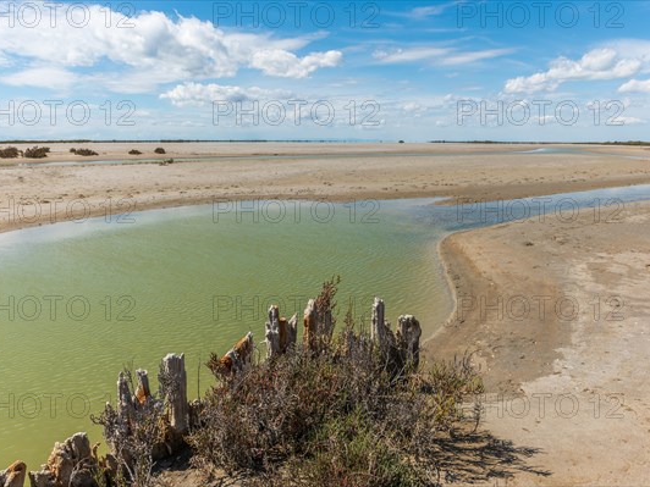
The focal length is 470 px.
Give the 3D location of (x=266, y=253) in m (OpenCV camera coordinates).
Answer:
(-2.05, 0.35, 16.55)

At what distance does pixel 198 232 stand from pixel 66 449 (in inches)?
601

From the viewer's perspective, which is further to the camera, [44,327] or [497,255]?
[497,255]

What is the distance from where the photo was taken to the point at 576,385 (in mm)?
7742

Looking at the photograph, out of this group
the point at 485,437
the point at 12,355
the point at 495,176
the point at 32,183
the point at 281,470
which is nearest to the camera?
the point at 281,470

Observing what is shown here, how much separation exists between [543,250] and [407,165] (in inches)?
1316

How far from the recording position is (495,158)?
6105cm

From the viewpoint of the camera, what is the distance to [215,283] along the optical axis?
13.2 meters

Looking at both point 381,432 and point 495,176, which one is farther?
point 495,176

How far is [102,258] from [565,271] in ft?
49.0

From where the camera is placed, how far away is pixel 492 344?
9.47 metres

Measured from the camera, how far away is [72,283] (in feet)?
43.3

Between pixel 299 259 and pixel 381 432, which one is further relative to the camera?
pixel 299 259

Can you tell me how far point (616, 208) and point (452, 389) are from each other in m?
23.9

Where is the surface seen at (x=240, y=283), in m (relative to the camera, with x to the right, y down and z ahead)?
(-2.40, 1.14, 13.23)

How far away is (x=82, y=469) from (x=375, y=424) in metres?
3.26

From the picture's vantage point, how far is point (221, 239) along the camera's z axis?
1857 centimetres

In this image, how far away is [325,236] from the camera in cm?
1911

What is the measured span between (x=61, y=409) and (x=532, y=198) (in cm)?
2898

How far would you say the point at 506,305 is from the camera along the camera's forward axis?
38.0 ft

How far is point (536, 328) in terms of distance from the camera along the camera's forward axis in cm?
1015

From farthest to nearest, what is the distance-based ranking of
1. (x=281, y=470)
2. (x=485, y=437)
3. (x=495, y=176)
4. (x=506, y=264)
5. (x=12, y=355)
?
(x=495, y=176), (x=506, y=264), (x=12, y=355), (x=485, y=437), (x=281, y=470)

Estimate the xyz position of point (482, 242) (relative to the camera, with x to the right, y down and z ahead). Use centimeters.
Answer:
(611, -5, 1801)
